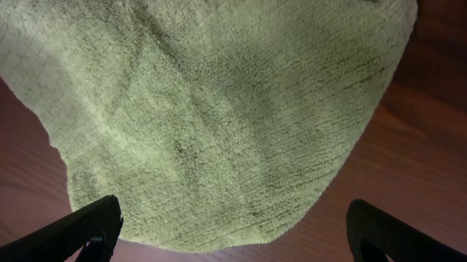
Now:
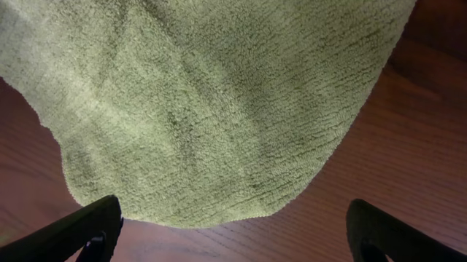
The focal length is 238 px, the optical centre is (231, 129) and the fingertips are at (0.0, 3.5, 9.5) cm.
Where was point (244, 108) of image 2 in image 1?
[246, 139]
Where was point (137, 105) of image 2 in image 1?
[145, 133]
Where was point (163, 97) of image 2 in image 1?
[171, 126]
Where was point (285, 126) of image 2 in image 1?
[285, 157]
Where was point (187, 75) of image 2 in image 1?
[194, 107]
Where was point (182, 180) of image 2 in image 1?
[185, 205]
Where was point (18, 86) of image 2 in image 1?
[35, 107]
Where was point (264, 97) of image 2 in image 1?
[266, 130]
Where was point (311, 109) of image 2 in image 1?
[309, 143]
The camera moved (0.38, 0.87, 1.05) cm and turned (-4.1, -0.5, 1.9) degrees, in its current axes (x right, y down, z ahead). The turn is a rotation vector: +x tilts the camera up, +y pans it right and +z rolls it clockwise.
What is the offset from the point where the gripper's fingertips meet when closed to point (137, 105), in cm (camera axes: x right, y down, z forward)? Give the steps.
In image 1: (145, 133)
Lens distortion: small
With the camera's turn undone = (145, 133) rotated by (4.1, 0.5, -1.9) degrees = (147, 119)
Shift in y = 119 - 105 = 14 px
Pixels from centre = 119 - 129 = -10 px
Depth = (focal length × move down - pixels from centre × move ahead) / shift = (238 × 0.87 - (-10) × 1.05) / 14 = (207.06 - (-10.5)) / 14 = 217.56 / 14 = 15.5 cm
Right of the camera = (x - centre x) × depth / focal length = (137 - 231) × 15.5 / 238 = -6.1 cm
Down from the camera = (y - centre y) × depth / focal length = (105 - 129) × 15.5 / 238 = -1.6 cm
Offset = (right, down, depth) - fingertips = (-6.1, -1.6, 15.5) - (0.0, 3.5, 9.5) = (-6.1, -5.1, 6.0) cm
Between the fingers? no
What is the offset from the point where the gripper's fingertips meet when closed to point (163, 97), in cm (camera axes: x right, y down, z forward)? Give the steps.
In image 1: (171, 126)
Lens distortion: small, but the shift is too small to rely on once the turn is undone
Depth by eye ≈ 16.1 cm
Right of the camera = (x - centre x) × depth / focal length = (163 - 231) × 16.1 / 238 = -4.6 cm
Down from the camera = (y - centre y) × depth / focal length = (97 - 129) × 16.1 / 238 = -2.2 cm
Offset = (right, down, depth) - fingertips = (-4.6, -2.2, 16.1) - (0.0, 3.5, 9.5) = (-4.6, -5.7, 6.6) cm
Between the fingers? no
